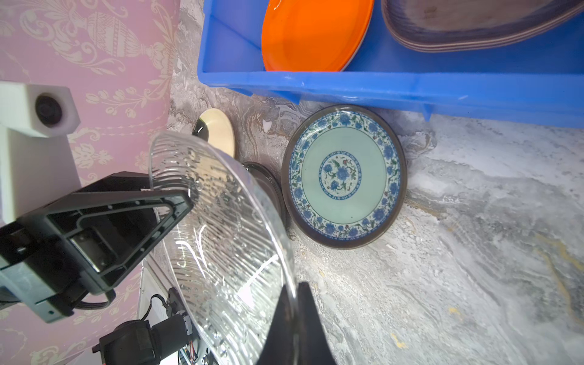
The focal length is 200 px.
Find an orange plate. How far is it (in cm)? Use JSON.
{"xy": [313, 32], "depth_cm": 25.1}
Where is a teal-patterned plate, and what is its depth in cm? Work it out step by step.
Position in the image: (343, 168)
Opposite edges: (282, 176), (406, 176)
Size in the image = 406 - 282 = 124 px
Physical size ~ 14.9 cm
Distance = focal length * physical size / size in the image = 200 * 14.9 / 124 = 24.0 cm
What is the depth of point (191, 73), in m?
0.474
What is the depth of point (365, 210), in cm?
22.5
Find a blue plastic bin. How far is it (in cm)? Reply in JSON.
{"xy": [522, 81], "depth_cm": 9.0}
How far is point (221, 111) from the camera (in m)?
0.368
